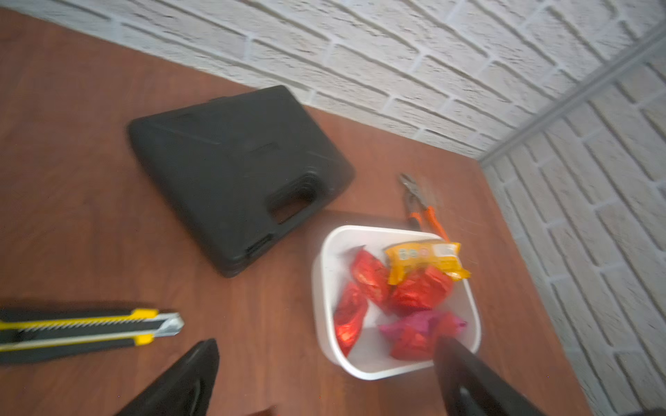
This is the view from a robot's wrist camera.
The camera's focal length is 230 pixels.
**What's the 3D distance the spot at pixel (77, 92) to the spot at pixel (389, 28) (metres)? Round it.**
0.49 m

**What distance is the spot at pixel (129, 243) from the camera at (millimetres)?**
256 mm

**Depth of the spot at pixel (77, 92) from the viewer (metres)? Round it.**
0.30 m

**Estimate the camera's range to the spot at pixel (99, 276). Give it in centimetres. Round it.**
23 cm

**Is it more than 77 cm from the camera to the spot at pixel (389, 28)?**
no

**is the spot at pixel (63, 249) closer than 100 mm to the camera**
no

